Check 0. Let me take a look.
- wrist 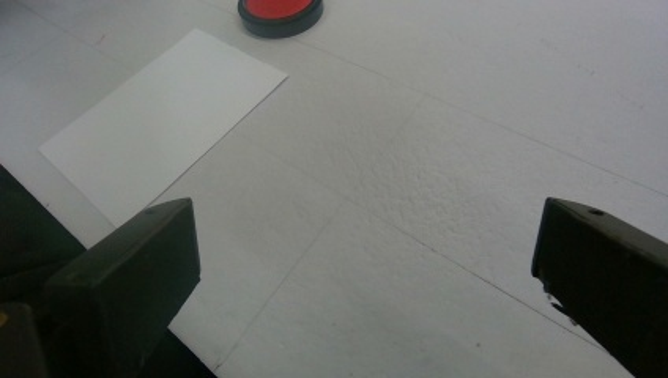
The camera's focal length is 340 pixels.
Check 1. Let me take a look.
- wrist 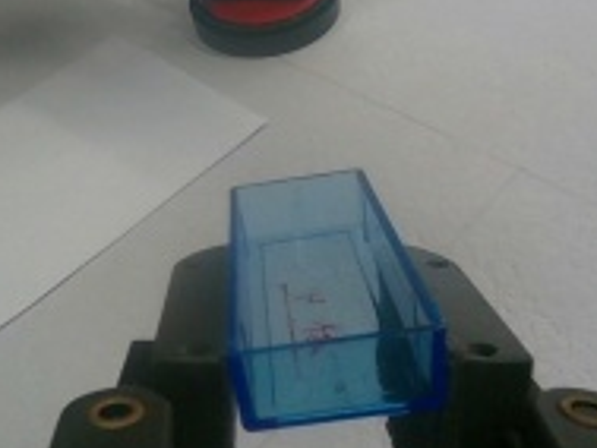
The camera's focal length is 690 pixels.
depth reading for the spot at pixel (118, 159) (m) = 0.274
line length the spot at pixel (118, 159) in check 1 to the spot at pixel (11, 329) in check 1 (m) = 0.083
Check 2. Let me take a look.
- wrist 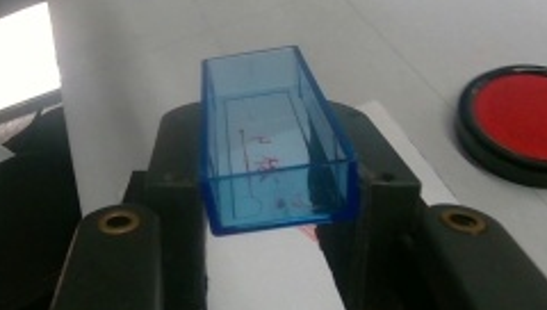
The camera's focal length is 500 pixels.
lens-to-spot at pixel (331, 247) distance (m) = 0.092
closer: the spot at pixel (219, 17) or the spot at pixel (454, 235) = spot at pixel (454, 235)
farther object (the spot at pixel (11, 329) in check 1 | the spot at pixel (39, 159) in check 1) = spot at pixel (39, 159) in check 1
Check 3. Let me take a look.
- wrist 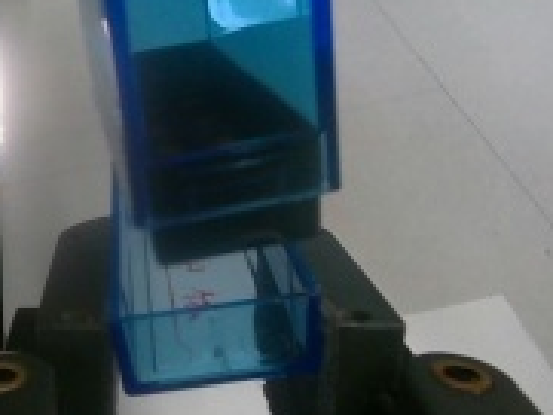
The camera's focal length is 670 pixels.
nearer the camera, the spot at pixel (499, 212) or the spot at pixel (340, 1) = spot at pixel (499, 212)
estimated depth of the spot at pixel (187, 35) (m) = 0.073
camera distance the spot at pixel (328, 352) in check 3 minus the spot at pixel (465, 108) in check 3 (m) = -0.226
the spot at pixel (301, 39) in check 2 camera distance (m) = 0.314
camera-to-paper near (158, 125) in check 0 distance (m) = 0.235
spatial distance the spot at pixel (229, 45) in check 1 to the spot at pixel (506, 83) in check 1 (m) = 0.119
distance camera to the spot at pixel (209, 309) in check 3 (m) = 0.079
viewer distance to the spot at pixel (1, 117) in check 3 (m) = 0.307
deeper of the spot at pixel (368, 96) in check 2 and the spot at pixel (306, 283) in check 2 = spot at pixel (368, 96) in check 2
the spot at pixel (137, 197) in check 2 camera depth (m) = 0.078
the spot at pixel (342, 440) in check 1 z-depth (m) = 0.192
